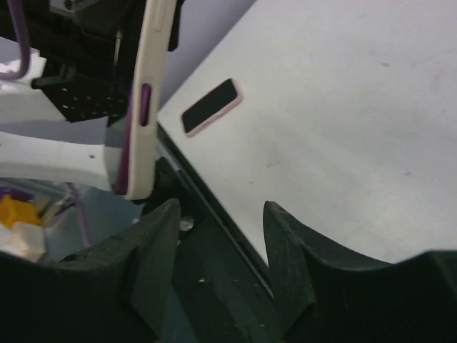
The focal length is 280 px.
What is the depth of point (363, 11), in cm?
49.3
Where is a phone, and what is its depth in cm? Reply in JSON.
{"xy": [226, 96], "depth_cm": 58.8}
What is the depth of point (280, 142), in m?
0.483
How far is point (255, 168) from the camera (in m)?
0.491
